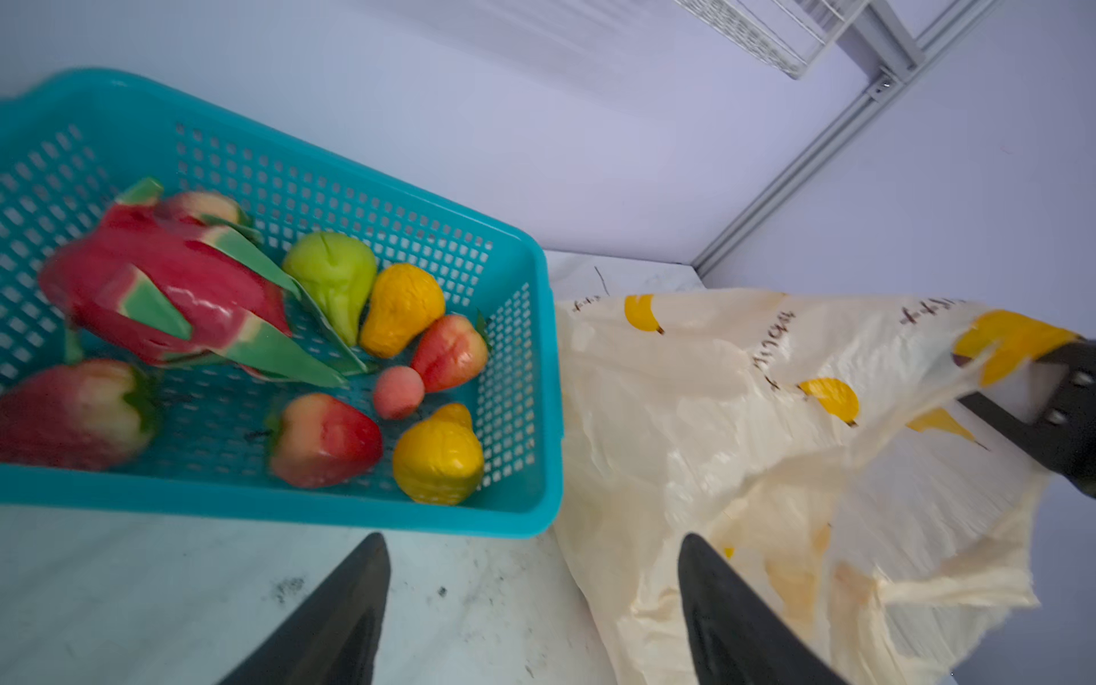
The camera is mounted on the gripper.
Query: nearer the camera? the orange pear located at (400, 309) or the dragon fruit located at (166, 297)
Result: Looks like the dragon fruit.
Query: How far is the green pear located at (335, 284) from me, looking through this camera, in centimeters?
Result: Roughly 30.8 cm.
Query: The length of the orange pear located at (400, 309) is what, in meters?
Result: 0.080 m end to end.
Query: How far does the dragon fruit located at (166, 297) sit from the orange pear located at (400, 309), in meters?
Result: It comes to 0.147 m.
